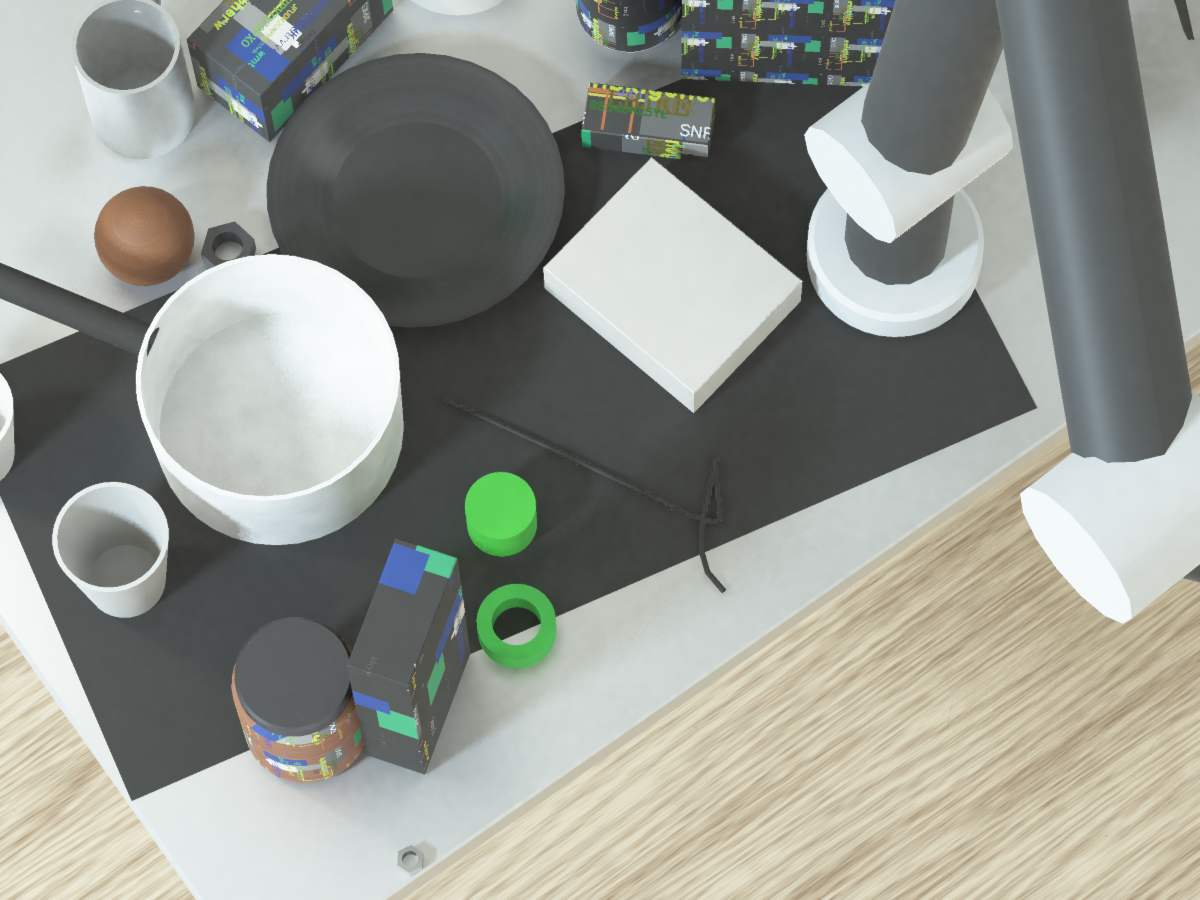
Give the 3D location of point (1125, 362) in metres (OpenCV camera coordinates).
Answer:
(0.273, -0.045, 2.294)

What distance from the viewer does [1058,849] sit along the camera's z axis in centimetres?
357.7

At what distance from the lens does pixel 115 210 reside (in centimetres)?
291.8

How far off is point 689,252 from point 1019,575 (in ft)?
2.686

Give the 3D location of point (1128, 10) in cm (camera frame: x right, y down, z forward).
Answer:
(27.4, -22.7, 228.3)

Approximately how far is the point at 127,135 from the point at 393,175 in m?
0.181

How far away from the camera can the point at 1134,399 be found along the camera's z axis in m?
2.298

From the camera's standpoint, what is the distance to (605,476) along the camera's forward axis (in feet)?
9.554

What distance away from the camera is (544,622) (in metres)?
2.861

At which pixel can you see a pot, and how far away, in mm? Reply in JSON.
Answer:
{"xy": [256, 391], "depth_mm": 2934}

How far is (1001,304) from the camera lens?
295.4 centimetres

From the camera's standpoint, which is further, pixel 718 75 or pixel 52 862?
pixel 52 862

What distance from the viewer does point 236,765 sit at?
285.1 centimetres

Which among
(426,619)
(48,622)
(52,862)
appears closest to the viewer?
(426,619)

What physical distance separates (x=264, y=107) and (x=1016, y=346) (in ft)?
1.729

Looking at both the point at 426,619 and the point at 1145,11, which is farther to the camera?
the point at 1145,11

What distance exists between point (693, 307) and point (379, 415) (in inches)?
8.67

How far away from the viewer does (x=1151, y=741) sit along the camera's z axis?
3.607m
